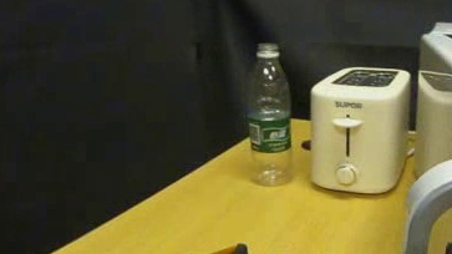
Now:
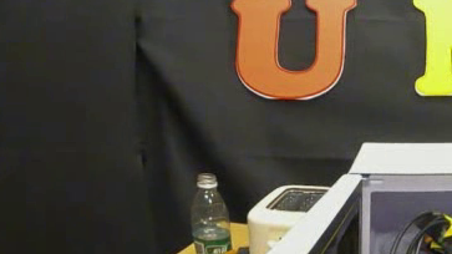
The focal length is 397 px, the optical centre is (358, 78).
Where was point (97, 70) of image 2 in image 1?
out of view
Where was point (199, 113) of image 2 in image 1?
[260, 4]
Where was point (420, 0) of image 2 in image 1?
out of view
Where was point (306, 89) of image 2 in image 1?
out of view
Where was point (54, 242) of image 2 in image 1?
[97, 145]
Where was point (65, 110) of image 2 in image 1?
[116, 3]
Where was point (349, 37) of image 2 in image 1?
out of view
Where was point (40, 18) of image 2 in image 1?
out of view
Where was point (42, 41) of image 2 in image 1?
out of view
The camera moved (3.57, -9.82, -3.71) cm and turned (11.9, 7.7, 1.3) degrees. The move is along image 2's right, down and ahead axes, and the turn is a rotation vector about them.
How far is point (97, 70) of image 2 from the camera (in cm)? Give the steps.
Same point in image 1: out of view, so can't triangulate
Depth ≈ 76.6 cm
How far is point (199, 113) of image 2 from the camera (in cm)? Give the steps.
Same point in image 1: (260, 4)
Lens distortion: too large to triangulate
Depth ≈ 87.8 cm
